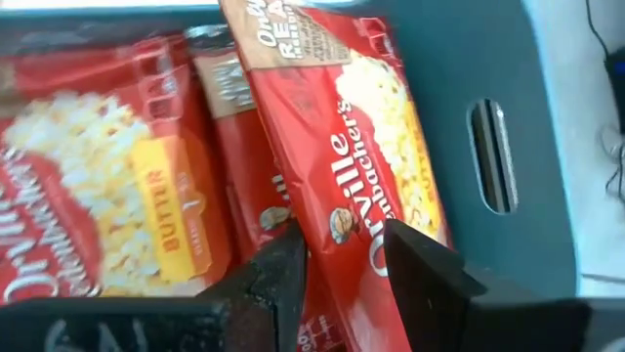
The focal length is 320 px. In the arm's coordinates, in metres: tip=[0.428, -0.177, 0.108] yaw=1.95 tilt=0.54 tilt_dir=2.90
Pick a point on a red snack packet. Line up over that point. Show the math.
Red snack packet: pixel (261, 197)
Going straight down, the gripper lands at: (343, 231)
Gap right in the image ≈ -0.022 m
Gap up in the image ≈ 0.012 m
Image right, in the arm's axes = (cos(yaw), sin(yaw)) = (cos(1.95), sin(1.95)) = (-0.370, 0.929)
Image up, in the arm's axes = (-sin(yaw), cos(yaw)) = (-0.929, -0.370)
Move = gap right * image right + gap up * image up = -0.022 * (-0.370, 0.929) + 0.012 * (-0.929, -0.370) = (-0.003, -0.025) m
Target = tip + move = (0.428, -0.177) + (-0.003, -0.025) = (0.425, -0.202) m
Length of the move = sqrt((-0.003)^2 + (-0.025)^2) = 0.025 m
Already lined up (within 0.02 m)? 0.025 >= 0.02, so no
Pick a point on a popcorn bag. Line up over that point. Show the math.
Popcorn bag: pixel (113, 228)
Going straight down, the gripper lands at: (343, 231)
Gap right in the image ≈ -0.079 m
Gap up in the image ≈ -0.001 m
Image right, in the arm's axes = (cos(yaw), sin(yaw)) = (cos(1.95), sin(1.95)) = (-0.370, 0.929)
Image up, in the arm's axes = (-sin(yaw), cos(yaw)) = (-0.929, -0.370)
Move = gap right * image right + gap up * image up = -0.079 * (-0.370, 0.929) + (-0.001) * (-0.929, -0.370) = (0.030, -0.073) m
Target = tip + move = (0.428, -0.177) + (0.030, -0.073) = (0.458, -0.250) m
Length of the move = sqrt(0.030^2 + (-0.073)^2) = 0.079 m
Already lined up (within 0.02 m)? 0.079 >= 0.02, so no
